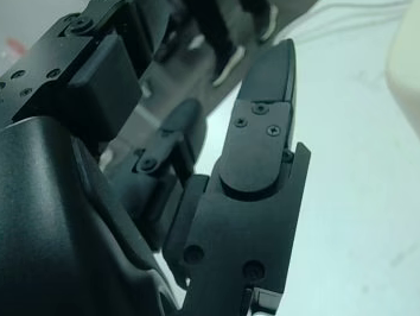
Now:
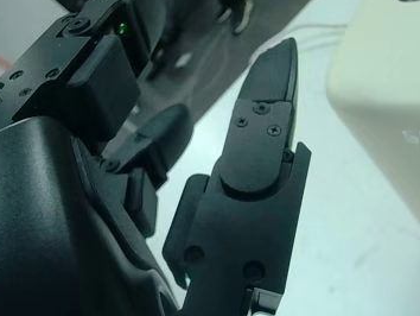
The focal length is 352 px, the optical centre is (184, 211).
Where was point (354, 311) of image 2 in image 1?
[388, 314]
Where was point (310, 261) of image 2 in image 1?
[339, 259]
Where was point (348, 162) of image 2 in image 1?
[382, 153]
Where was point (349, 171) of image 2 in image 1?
[383, 163]
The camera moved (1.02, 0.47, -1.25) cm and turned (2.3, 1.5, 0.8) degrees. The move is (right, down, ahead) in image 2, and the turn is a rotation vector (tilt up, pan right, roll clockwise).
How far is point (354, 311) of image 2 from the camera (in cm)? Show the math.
In image 1: (388, 314)
Lens distortion: small
Without the rotation = (388, 314) rotated by (-2.3, -1.5, -0.8) degrees = (380, 325)
Disparity in x = 380 - 354 = 26 px
Pixels from centre = 380 - 184 = 196 px
Depth = (focal length × move right - pixels from centre × move ahead) / disparity = (352 × 1.02 - 196 × (-1.25)) / 26 = (359.04 - (-245)) / 26 = 604.04 / 26 = 23.2 cm
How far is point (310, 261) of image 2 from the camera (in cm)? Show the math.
In image 1: (339, 259)
Lens distortion: small
Without the rotation = (339, 259) rotated by (-2.3, -1.5, -0.8) degrees = (330, 271)
Disparity in x = 330 - 310 = 20 px
Pixels from centre = 330 - 184 = 146 px
Depth = (focal length × move right - pixels from centre × move ahead) / disparity = (352 × 1.02 - 146 × (-1.25)) / 20 = (359.04 - (-182.5)) / 20 = 541.54 / 20 = 27.1 cm
